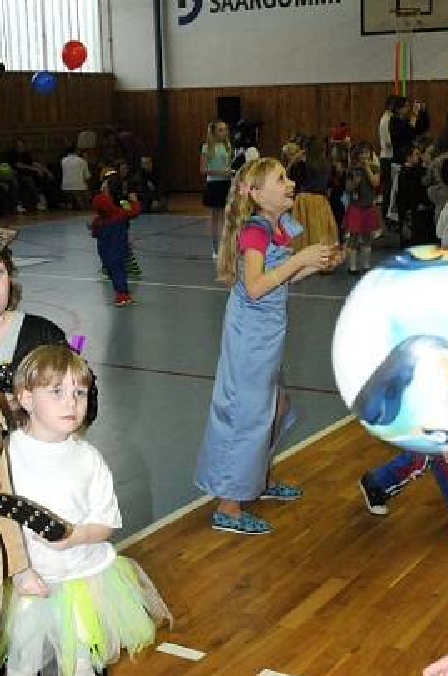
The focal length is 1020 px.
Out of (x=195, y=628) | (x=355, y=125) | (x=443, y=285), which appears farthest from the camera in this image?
(x=355, y=125)

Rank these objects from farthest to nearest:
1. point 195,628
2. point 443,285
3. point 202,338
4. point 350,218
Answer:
1. point 350,218
2. point 202,338
3. point 195,628
4. point 443,285

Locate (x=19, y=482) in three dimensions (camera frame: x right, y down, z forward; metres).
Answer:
(-0.57, 0.40, 2.79)

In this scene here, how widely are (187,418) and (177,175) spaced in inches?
646

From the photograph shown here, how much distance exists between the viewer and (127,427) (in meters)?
6.13

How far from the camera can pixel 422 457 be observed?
4509mm

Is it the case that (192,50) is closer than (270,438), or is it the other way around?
(270,438)

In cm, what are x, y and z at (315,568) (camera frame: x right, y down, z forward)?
(39, 97, 422)

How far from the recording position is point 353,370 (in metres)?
1.87

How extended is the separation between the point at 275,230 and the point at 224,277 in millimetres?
371

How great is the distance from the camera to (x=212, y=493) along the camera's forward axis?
465 cm

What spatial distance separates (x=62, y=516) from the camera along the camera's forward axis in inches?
109

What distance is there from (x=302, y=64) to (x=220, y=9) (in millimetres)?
2169

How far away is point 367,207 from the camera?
39.8 feet

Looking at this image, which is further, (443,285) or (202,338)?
(202,338)

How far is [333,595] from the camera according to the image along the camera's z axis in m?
3.98

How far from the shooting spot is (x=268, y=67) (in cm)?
2055

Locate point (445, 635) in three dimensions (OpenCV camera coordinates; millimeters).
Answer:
(809, 1082, 3616)

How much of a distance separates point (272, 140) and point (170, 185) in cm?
267

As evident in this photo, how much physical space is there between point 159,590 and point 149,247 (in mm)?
10252

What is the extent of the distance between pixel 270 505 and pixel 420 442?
10.4ft

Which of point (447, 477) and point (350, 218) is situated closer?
point (447, 477)

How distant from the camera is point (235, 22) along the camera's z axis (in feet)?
68.2
